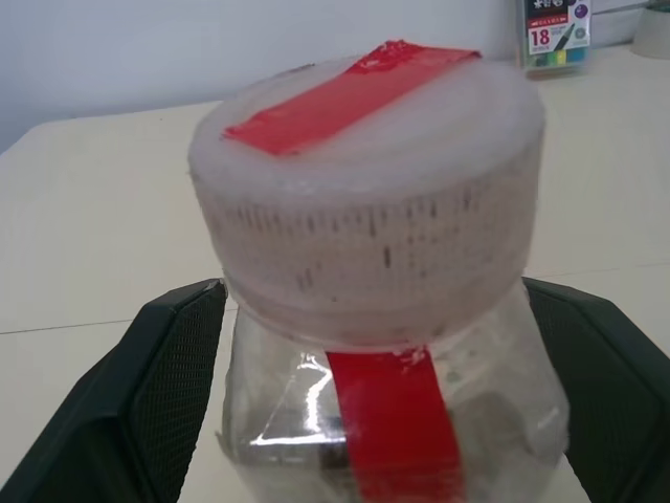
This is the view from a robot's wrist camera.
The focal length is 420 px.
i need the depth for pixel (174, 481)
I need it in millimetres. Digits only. 68
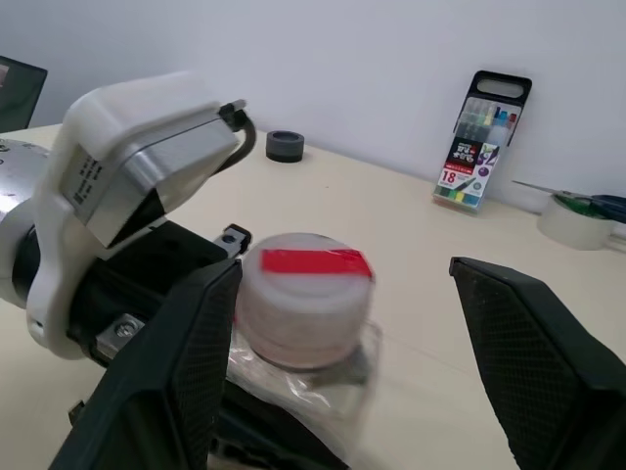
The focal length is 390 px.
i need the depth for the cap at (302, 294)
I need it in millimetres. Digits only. 102
